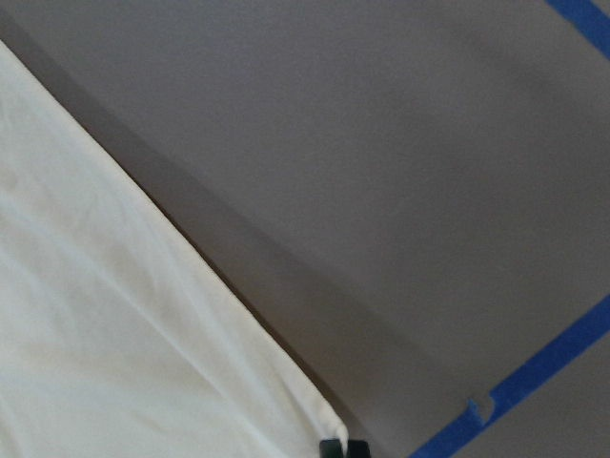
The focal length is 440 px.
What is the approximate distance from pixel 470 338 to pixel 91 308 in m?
0.167

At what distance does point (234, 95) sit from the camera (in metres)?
0.189

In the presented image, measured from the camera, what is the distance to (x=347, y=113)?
17.9 cm

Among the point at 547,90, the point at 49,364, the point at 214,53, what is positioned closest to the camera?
the point at 547,90

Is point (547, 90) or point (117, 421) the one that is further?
point (117, 421)

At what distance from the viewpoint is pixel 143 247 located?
198mm

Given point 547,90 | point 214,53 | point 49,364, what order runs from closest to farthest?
1. point 547,90
2. point 214,53
3. point 49,364

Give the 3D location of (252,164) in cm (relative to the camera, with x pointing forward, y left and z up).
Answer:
(18.9, 2.3, 2.7)

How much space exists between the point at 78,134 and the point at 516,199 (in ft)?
0.624

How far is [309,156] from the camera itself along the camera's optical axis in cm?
18.3

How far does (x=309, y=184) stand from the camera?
184 millimetres

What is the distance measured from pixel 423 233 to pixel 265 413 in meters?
0.096

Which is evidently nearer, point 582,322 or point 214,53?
point 582,322

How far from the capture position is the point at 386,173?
177mm

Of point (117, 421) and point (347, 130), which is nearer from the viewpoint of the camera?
point (347, 130)

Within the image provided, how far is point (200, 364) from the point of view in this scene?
0.191m

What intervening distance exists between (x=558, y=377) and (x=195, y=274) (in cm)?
15.0

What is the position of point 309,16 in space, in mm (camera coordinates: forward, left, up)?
(181, -1, 86)

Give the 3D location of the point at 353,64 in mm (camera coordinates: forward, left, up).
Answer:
(178, -19, 66)

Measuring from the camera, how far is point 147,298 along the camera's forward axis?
19.9 centimetres

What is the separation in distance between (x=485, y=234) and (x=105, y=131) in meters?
0.171

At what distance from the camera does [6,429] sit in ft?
0.718

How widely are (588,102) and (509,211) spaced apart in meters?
0.048
